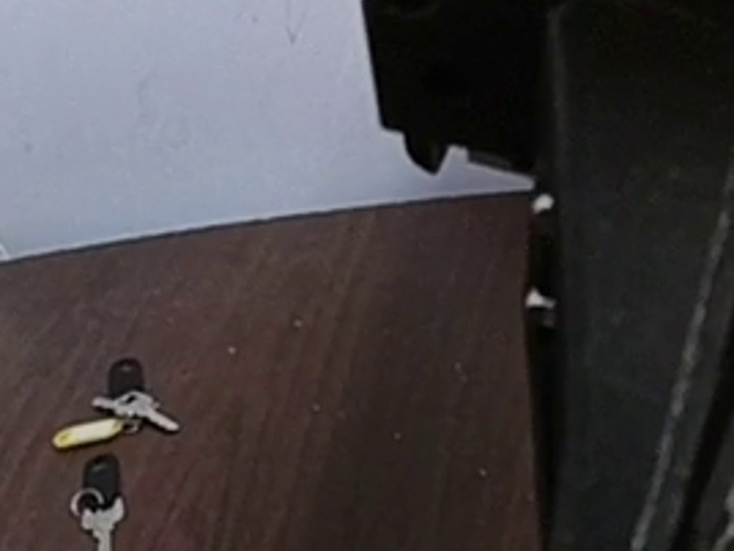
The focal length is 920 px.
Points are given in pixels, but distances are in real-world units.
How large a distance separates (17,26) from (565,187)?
31.01 inches

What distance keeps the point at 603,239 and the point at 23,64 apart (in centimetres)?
80.3

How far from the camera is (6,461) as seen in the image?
56.6 cm

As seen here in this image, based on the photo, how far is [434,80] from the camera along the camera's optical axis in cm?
11.0

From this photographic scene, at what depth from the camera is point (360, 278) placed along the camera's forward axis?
64.3 cm

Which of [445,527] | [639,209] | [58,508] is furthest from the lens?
[58,508]

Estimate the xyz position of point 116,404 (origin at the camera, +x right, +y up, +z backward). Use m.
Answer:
(-0.163, -0.080, -0.579)

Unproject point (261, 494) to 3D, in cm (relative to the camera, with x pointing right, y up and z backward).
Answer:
(-5.7, -11.7, -48.2)

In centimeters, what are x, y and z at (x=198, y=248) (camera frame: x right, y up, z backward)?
(-13.6, 2.4, -74.2)

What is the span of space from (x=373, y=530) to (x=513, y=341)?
6.27 inches

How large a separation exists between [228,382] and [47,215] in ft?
1.312

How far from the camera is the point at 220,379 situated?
58.1 centimetres

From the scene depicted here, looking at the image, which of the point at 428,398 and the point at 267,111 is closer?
the point at 428,398

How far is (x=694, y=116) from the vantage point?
0.077m

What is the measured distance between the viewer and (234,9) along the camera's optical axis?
72.0 cm

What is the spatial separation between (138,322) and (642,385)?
624mm

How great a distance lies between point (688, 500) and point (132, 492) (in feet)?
1.574

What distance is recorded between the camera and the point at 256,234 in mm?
736

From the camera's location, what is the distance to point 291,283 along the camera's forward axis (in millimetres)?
659

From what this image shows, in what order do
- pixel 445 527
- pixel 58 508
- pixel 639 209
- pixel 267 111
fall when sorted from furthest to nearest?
pixel 267 111, pixel 58 508, pixel 445 527, pixel 639 209

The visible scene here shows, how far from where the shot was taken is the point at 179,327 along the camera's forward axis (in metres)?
0.647

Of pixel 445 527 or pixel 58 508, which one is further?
pixel 58 508
